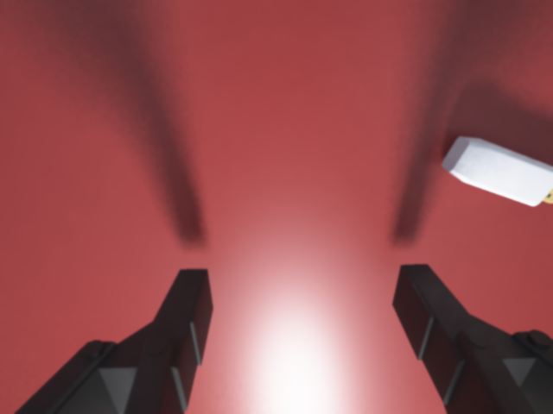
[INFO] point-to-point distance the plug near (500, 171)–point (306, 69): 6.4 cm
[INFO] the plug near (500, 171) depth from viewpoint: 9.2 cm
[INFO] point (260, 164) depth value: 9.9 cm
